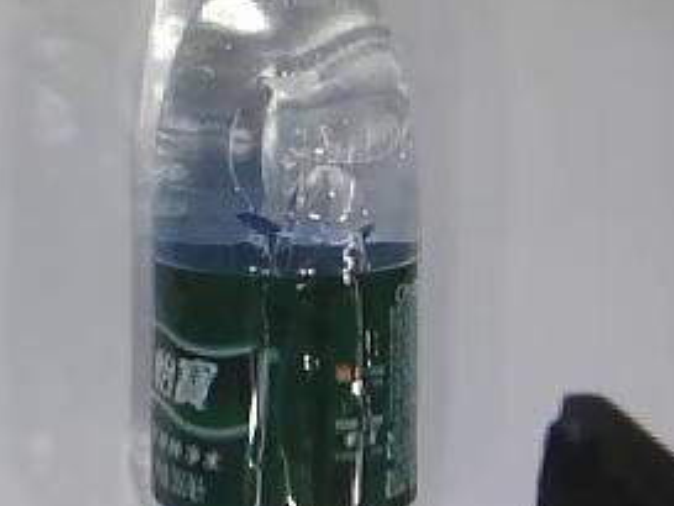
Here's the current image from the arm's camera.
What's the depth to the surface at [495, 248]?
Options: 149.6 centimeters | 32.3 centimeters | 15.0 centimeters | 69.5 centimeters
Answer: 32.3 centimeters
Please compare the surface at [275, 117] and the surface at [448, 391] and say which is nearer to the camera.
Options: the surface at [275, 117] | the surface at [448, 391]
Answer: the surface at [275, 117]
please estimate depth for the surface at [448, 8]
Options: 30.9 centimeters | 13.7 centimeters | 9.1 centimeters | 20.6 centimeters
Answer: 30.9 centimeters
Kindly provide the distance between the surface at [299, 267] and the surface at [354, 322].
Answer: 1.6 centimeters
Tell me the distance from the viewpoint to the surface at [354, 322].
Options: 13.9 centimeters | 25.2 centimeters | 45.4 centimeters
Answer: 25.2 centimeters
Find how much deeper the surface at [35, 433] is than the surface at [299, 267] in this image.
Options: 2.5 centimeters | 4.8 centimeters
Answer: 4.8 centimeters
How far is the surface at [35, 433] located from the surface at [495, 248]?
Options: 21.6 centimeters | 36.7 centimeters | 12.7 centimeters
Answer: 12.7 centimeters
